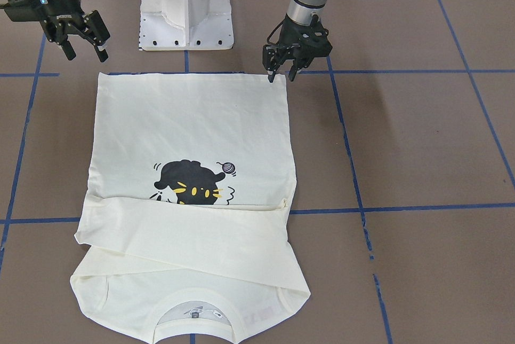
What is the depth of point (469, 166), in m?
0.920
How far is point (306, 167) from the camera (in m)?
0.894
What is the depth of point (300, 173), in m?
0.888
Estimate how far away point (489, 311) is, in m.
0.776
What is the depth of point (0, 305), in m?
0.744
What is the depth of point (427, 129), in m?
0.963
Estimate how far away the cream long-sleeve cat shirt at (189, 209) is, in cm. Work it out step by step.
True size ≈ 45.7 cm
Edge pixels: (86, 209), (292, 209)
Size in pixels = 292 − 86 = 206 px
Focal length ≈ 370 px
Depth = focal length × true size / size in pixels = 370 × 45.7 / 206 = 82.1 cm
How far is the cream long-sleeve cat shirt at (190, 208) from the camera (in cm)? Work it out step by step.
True size ≈ 65.5 cm
Edge pixels: (190, 72), (190, 343)
Size in pixels = 343 − 72 = 271 px
Depth = focal length × true size / size in pixels = 370 × 65.5 / 271 = 89.4 cm
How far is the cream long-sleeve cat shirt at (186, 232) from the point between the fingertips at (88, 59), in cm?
43.5
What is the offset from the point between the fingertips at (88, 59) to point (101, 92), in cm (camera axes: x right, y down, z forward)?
-1.8, 4.4, 14.5
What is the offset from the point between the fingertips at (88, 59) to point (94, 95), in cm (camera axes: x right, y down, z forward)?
-3.7, 4.9, 15.5
